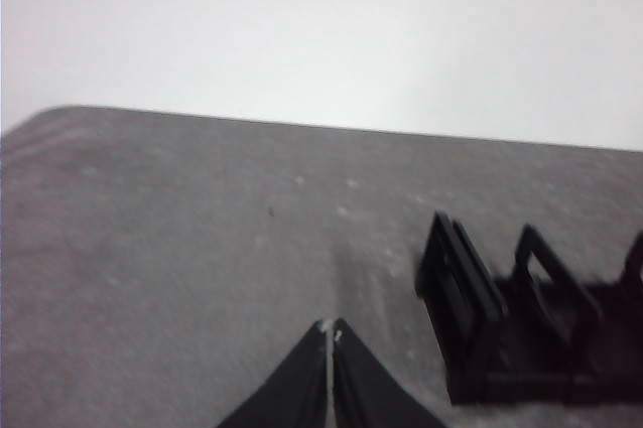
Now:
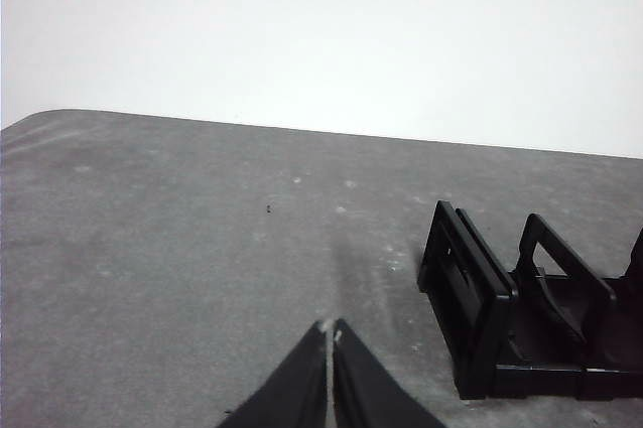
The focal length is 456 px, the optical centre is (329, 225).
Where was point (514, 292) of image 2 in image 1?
[504, 309]
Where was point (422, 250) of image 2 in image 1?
[421, 254]
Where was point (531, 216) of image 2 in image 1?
[526, 226]
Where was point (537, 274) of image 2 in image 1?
[531, 282]
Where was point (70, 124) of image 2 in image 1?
[75, 123]
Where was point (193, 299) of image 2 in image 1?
[196, 307]
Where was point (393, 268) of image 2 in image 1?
[392, 273]
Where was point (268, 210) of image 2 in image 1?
[270, 213]
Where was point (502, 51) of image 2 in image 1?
[506, 46]
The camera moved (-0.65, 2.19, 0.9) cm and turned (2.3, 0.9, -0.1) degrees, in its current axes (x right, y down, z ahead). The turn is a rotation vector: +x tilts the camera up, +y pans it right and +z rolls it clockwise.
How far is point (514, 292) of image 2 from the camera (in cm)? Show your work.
Same point in image 1: (504, 309)
Lens distortion: small
Corrected for the turn = (504, 309) rotated by (-2.3, -0.9, 0.1) degrees = (497, 328)
Parallax in y = 328 − 292 = 36 px
Pixels from centre = 328 − 225 = 103 px
Depth = (focal length × move down − pixels from centre × move ahead) / parallax = (456 × 2.19 − 103 × 0.9) / 36 = (998.64 − 92.7) / 36 = 905.94 / 36 = 25.2 cm
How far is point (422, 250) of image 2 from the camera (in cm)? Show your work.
Same point in image 1: (421, 254)
Lens distortion: small
Corrected for the turn = (421, 254) rotated by (-2.3, -0.9, 0.1) degrees = (414, 272)
Parallax in y = 272 − 250 = 22 px
Pixels from centre = 272 − 225 = 47 px
Depth = (focal length × move down − pixels from centre × move ahead) / parallax = (456 × 2.19 − 47 × 0.9) / 22 = (998.64 − 42.3) / 22 = 956.34 / 22 = 43.5 cm
